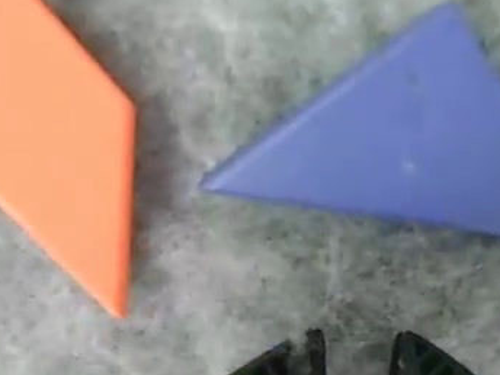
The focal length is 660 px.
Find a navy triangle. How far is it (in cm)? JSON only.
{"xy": [420, 141], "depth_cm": 10.1}
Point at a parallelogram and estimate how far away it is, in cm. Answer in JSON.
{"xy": [22, 118], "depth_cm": 9.8}
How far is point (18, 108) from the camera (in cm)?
9.8
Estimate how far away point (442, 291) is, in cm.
12.2
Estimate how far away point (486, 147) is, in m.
0.102
